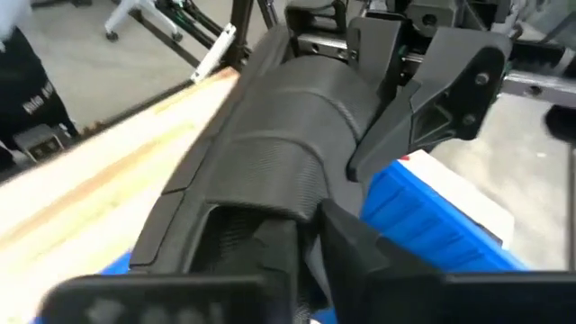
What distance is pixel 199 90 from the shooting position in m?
0.66

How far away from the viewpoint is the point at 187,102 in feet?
2.07

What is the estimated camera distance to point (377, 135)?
4.87 inches

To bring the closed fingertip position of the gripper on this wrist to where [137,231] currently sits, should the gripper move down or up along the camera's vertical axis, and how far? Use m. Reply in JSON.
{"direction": "down", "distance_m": 0.092}

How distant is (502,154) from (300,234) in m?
2.85

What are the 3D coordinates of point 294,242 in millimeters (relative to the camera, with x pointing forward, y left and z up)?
(81, -2, -23)

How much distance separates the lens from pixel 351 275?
69 mm

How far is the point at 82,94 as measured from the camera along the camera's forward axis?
156.0 cm

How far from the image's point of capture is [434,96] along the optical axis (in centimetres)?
12.6

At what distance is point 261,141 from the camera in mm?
109

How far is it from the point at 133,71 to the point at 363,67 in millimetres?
1924

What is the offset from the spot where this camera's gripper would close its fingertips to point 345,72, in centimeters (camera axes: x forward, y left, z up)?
(2.6, -1.6, 5.9)

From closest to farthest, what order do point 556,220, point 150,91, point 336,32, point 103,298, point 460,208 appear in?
point 103,298
point 336,32
point 460,208
point 150,91
point 556,220

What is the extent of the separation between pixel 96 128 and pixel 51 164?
0.09 metres

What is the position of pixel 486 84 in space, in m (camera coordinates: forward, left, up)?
(0.128, -0.088, 0.034)

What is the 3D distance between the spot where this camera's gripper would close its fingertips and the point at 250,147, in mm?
33

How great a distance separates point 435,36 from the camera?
0.14 meters

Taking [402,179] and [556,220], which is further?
[556,220]

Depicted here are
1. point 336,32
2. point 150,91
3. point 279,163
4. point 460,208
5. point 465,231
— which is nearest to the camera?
point 279,163

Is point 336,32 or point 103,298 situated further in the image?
point 336,32

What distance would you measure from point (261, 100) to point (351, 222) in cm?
6.9

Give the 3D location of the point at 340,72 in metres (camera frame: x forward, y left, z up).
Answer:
(0.134, -0.025, 0.040)

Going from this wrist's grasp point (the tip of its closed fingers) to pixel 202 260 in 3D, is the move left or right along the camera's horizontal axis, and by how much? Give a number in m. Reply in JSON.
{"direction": "left", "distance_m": 0.038}

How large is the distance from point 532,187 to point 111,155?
2.77m

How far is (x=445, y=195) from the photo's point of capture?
0.67m

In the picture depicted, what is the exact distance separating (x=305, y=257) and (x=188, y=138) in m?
0.53

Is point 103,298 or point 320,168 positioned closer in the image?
point 103,298
